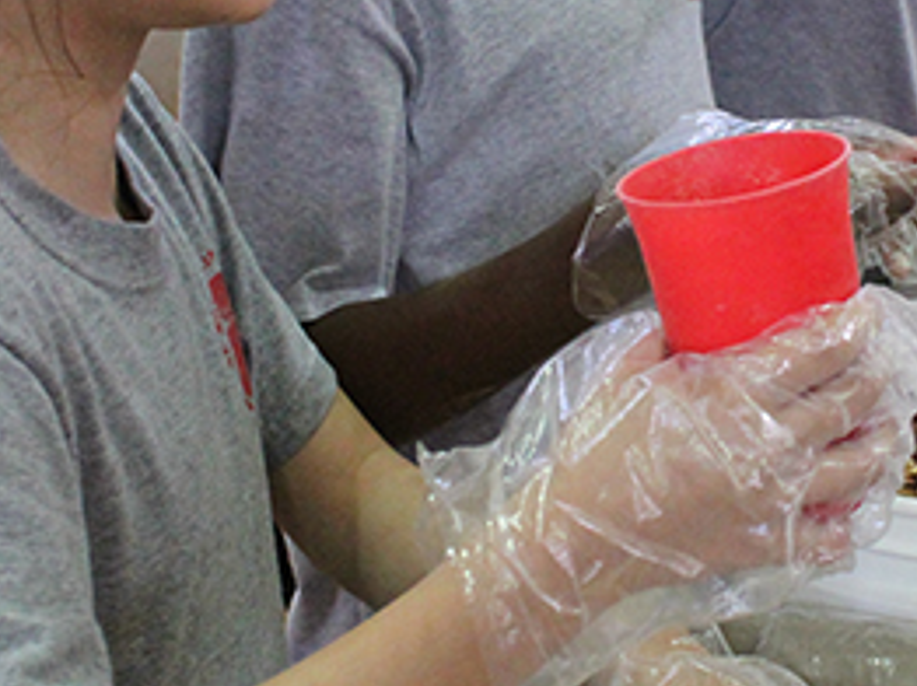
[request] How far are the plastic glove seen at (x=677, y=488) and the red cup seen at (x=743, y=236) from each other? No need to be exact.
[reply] approx. 10 centimeters
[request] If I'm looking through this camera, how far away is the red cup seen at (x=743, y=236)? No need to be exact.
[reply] approx. 86 centimeters
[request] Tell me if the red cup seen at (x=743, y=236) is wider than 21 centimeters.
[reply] no
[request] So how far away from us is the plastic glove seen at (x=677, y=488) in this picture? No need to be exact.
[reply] approx. 86 centimeters
